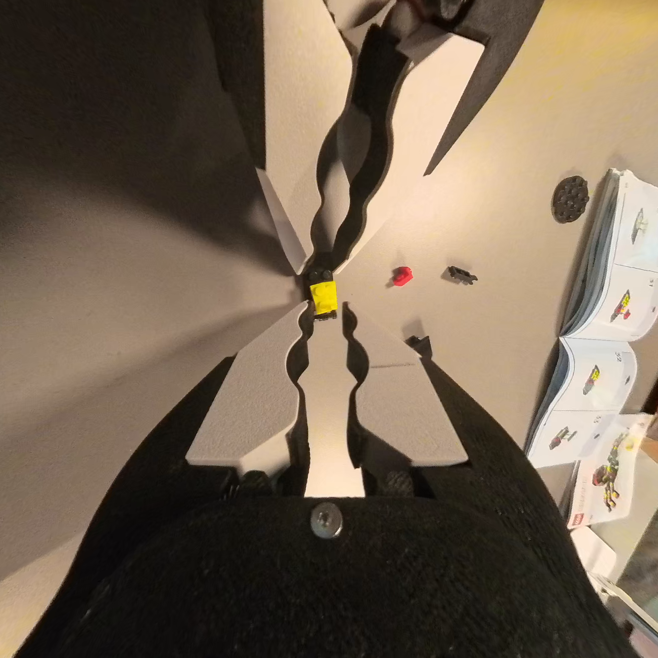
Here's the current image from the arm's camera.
range to the point at <362, 526> (meters): 0.049
depth of the point at <614, 420> (meters): 0.295
the point at <650, 478> distance from lens (meters): 0.365
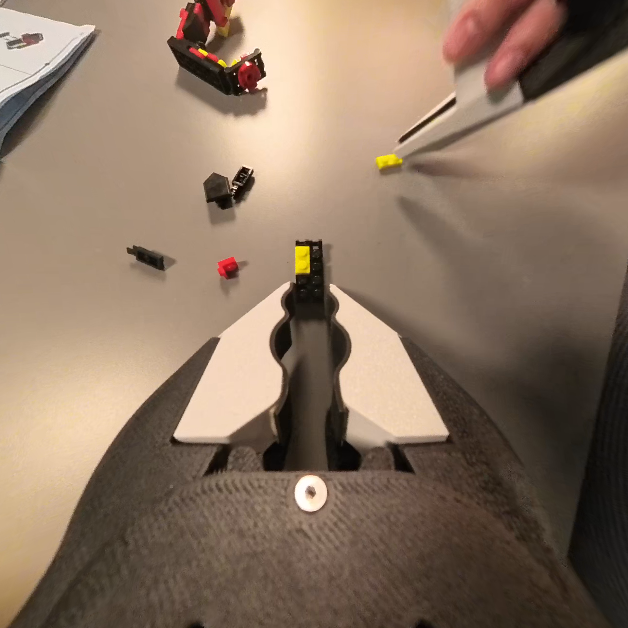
range to the point at <278, 22> (meters): 0.219
depth of the point at <430, 284> (meters): 0.159
the point at <47, 351> distance from lens (meters): 0.140
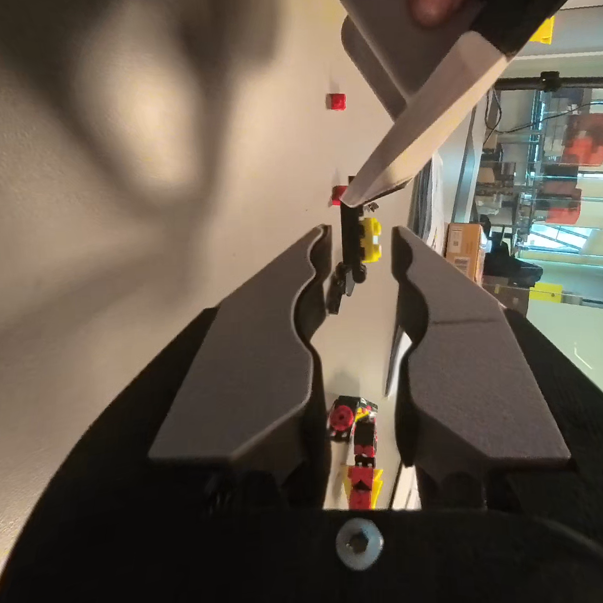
range to the point at <56, 227> (meters): 0.110
depth of the point at <384, 81> (meters): 0.147
the point at <463, 394> distance from lens (meters): 0.072
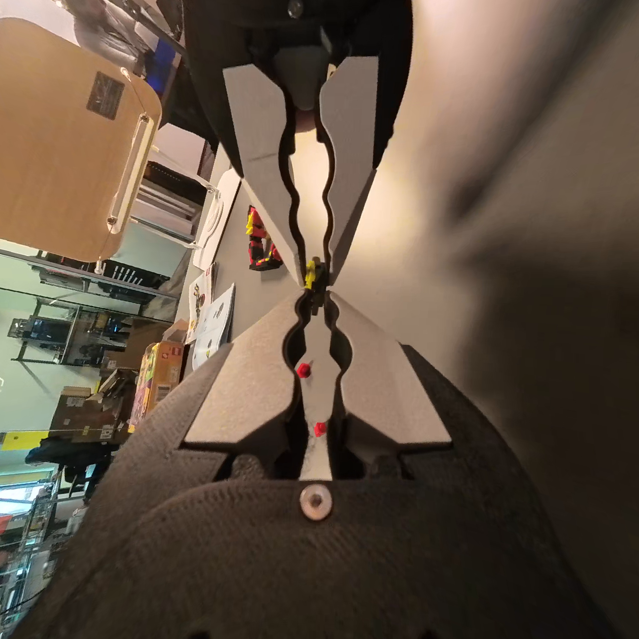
range to the point at <456, 82> (meters): 0.191
depth of the point at <458, 130> (meters): 0.180
the point at <415, 460> distance from lens (meters): 0.061
